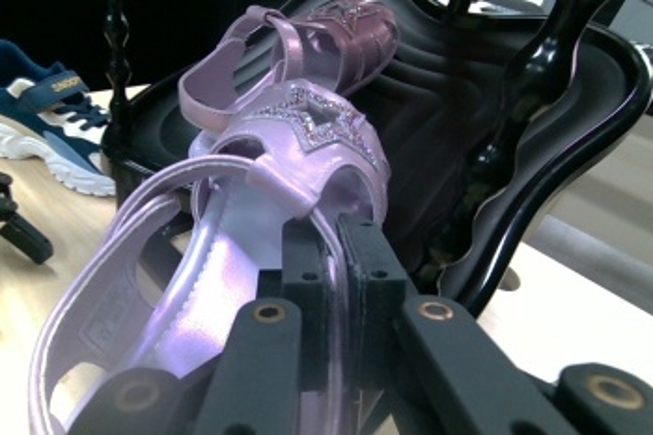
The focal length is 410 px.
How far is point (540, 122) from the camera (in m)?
0.250
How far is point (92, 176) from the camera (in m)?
0.386
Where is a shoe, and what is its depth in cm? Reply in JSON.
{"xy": [36, 114], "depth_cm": 37.7}
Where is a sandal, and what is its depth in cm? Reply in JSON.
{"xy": [295, 165], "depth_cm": 11.2}
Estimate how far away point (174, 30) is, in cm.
152.2
